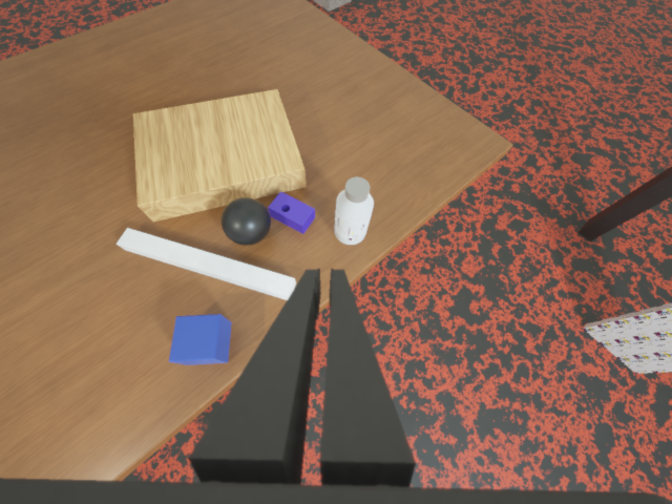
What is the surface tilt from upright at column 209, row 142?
90 deg
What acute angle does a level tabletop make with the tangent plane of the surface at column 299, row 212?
0 deg
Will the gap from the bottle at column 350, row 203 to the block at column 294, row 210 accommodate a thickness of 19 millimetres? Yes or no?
yes
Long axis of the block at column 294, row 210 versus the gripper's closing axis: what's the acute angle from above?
29 deg
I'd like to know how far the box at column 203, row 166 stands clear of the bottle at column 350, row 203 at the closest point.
83 millimetres
